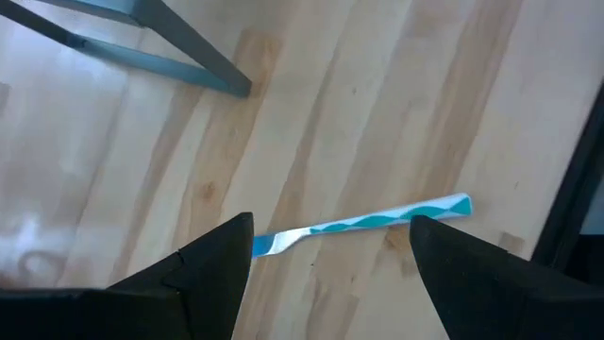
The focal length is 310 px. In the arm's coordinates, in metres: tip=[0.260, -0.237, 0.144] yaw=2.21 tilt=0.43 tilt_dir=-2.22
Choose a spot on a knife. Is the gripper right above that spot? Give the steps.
Knife: at (363, 224)
Spot straight below the gripper: (340, 207)
Error right in the picture ≈ 0.017 m
Error up in the picture ≈ -0.012 m
Picture right, in the arm's axes = (cos(yaw), sin(yaw)) = (cos(2.21), sin(2.21)) = (-0.597, 0.803)
Picture up, in the arm's axes = (-sin(yaw), cos(yaw)) = (-0.803, -0.597)
Move = error right · picture right + error up · picture up = 0.017 · (-0.597, 0.803) + (-0.012) · (-0.803, -0.597) = (-0.001, 0.021) m
Goal = tip + move = (0.260, -0.237) + (-0.001, 0.021) = (0.259, -0.216) m
Distance to move = √((-0.001)² + 0.021²) = 0.021 m
Lined up (within 0.02 m)? 0.021 ≥ 0.02, so no
